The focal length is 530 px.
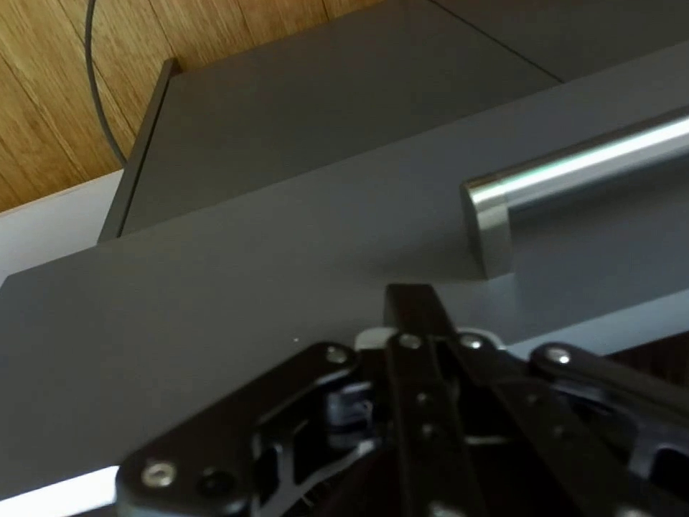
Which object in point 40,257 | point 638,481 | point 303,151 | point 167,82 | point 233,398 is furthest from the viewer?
point 40,257

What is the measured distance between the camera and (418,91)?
0.550 metres

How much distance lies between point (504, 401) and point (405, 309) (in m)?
0.052

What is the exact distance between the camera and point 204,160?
550 millimetres

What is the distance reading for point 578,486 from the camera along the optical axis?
0.251ft

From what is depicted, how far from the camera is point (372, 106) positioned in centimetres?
55.3

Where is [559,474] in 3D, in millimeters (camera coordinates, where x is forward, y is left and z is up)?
(80, -31, -32)

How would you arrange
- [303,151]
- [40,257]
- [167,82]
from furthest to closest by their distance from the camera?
[40,257], [167,82], [303,151]

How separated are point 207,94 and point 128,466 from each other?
721 mm

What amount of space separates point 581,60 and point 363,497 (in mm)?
524

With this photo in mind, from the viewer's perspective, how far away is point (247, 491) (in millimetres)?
86

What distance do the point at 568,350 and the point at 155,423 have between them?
0.435 feet

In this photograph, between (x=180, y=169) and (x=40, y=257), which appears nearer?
(x=180, y=169)

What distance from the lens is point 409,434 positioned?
3.45 inches

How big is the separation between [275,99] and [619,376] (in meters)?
0.592

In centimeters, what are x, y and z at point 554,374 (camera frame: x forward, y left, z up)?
(11.7, -4.5, -2.5)

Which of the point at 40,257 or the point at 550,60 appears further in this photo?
the point at 40,257

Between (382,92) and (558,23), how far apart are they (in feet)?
0.683

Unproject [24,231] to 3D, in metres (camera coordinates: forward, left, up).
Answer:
(0.930, 0.588, 0.049)

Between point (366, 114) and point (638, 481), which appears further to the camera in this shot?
point (366, 114)

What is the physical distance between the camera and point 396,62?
0.633m

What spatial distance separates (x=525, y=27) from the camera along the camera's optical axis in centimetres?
60.6

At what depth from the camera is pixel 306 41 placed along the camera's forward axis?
81.5 cm
